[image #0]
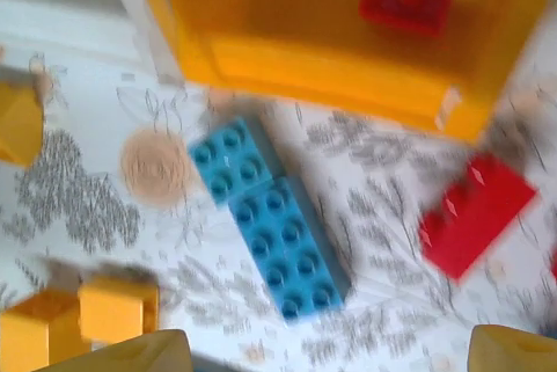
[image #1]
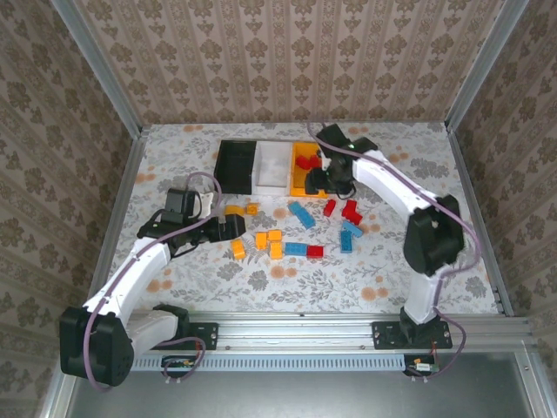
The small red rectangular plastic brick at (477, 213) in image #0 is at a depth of 17.1 cm.
